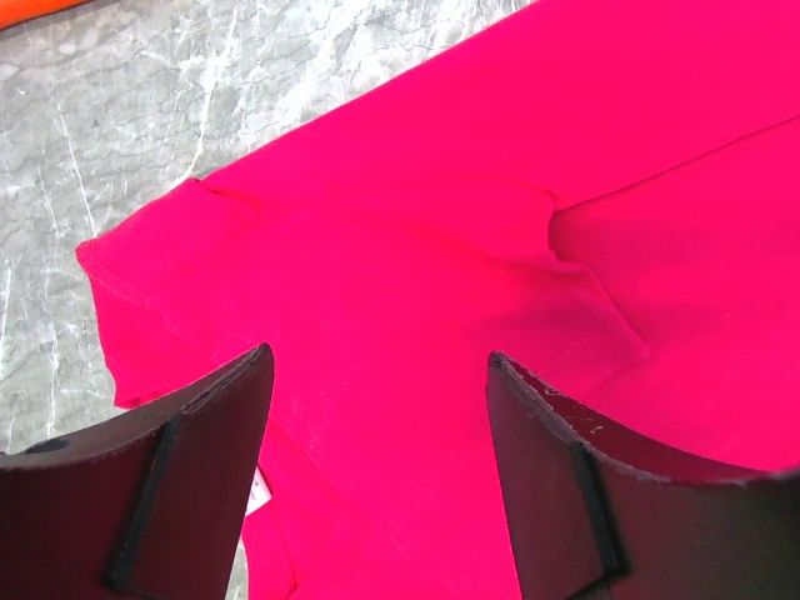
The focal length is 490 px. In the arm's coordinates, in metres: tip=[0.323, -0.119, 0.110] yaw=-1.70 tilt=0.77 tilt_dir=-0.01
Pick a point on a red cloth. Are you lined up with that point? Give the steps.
Red cloth: pixel (565, 196)
Spot straight below the gripper: (409, 318)
Gap right in the image ≈ 0.071 m
Gap up in the image ≈ 0.058 m
Image right, in the arm's axes = (cos(yaw), sin(yaw)) = (cos(-1.70), sin(-1.70)) = (-0.129, -0.992)
Image up, in the arm's axes = (-sin(yaw), cos(yaw)) = (0.992, -0.129)
Move = gap right × image right + gap up × image up = 0.071 × (-0.129, -0.992) + 0.058 × (0.992, -0.129) = (0.048, -0.078) m
Goal = tip + move = (0.323, -0.119) + (0.048, -0.078) = (0.371, -0.197) m
Length of the move = √(0.048² + (-0.078)²) = 0.092 m
Lined up (within 0.02 m)? 0.092 ≥ 0.02, so no
